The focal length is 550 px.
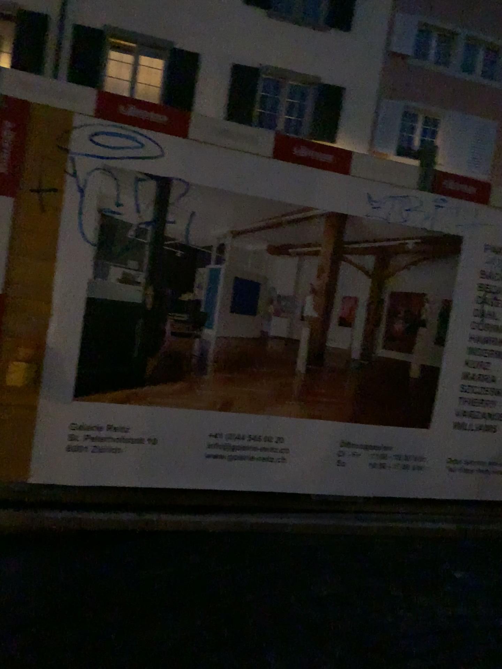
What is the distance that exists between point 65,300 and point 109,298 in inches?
9.2

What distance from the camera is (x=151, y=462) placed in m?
3.23

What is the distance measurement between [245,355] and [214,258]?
1.99ft

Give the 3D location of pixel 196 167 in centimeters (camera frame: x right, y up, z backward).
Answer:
(-31, 91, -314)

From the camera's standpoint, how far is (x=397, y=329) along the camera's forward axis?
3.57m

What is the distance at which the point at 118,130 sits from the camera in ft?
10.1

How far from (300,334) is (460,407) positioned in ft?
4.27

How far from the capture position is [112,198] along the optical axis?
302cm

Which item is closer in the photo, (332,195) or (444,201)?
(332,195)

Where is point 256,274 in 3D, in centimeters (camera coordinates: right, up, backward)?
(4, 31, -329)

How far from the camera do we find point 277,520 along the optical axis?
3340 mm

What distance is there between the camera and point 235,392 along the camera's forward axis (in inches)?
131

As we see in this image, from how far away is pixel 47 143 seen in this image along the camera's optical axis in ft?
9.54

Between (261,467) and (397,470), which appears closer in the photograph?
(261,467)

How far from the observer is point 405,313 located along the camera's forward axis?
3580 mm

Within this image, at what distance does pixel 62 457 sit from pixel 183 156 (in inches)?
71.4

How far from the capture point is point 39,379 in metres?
2.99

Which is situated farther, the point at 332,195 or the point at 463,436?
the point at 463,436

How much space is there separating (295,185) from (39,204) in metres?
1.45

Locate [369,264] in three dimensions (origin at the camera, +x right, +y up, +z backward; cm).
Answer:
(74, 40, -348)

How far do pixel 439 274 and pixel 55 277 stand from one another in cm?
238
